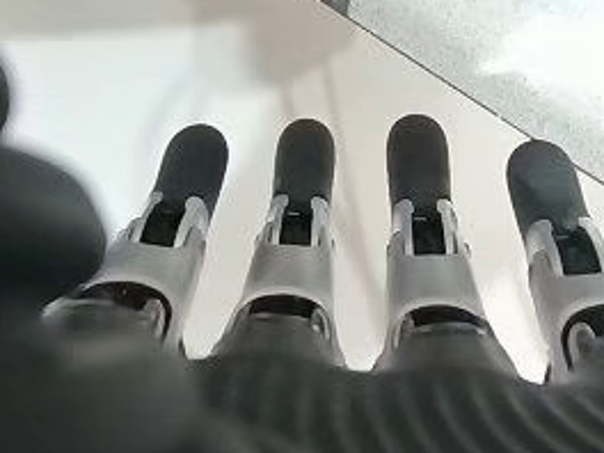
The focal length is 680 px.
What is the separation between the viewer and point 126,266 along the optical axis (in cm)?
9.4

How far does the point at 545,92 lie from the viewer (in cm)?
57.8

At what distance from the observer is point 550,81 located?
1.881 feet

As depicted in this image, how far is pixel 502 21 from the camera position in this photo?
563mm

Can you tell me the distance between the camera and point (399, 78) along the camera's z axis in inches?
17.63
